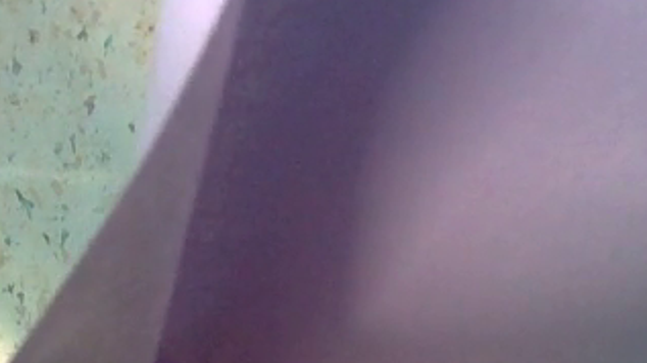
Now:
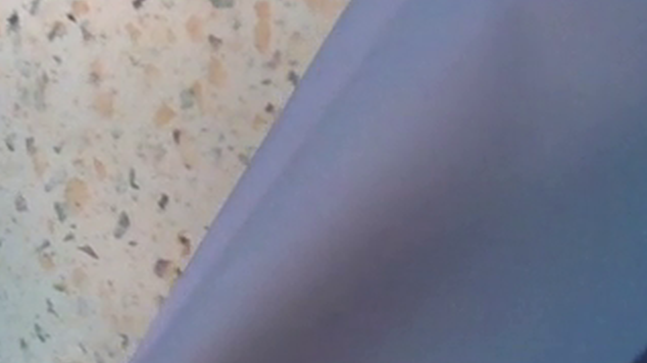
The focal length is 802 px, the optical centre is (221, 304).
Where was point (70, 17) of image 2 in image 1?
out of view
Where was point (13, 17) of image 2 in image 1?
out of view
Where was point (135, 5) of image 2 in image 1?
out of view
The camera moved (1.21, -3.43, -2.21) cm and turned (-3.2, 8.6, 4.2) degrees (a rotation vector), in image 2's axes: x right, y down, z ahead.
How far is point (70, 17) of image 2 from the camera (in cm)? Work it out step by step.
Match in image 1: out of view, so can't triangulate
Estimated depth ~ 9.9 cm
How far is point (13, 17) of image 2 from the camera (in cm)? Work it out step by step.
Match in image 1: out of view, so can't triangulate
Estimated depth ~ 10.5 cm
